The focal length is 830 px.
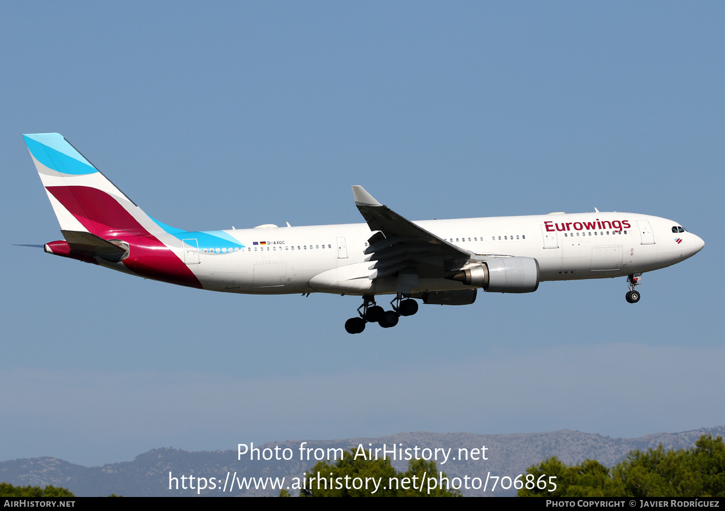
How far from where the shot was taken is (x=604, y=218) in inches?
1695

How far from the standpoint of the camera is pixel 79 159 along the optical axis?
41688 mm

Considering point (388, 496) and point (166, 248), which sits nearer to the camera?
point (166, 248)

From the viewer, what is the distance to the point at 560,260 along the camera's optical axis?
136ft

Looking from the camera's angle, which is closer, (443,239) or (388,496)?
(443,239)

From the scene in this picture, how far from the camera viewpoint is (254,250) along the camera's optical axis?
3966 centimetres

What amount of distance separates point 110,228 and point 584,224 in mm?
23653

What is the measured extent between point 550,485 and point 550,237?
27.5 meters

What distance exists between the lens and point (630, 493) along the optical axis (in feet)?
206

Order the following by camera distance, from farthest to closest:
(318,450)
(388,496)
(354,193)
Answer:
(388,496) > (318,450) > (354,193)

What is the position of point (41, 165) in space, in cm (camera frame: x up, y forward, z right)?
(444, 4100, -1587)

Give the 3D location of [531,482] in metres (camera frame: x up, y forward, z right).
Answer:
(-16.88, 61.97, 12.64)

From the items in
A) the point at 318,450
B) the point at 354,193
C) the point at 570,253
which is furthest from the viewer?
the point at 318,450

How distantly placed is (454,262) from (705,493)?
128 feet

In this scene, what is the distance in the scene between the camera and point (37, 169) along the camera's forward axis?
40969mm

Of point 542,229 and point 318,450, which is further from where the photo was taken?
point 318,450

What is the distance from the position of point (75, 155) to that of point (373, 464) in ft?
124

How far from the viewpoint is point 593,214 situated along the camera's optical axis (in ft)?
142

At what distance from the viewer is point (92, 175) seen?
136ft

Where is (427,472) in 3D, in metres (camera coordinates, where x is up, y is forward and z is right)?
(-17.37, 66.62, 5.20)

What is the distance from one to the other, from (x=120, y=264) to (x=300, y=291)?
865cm

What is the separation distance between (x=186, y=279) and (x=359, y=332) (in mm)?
9885

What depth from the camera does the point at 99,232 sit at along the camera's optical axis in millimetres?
40219
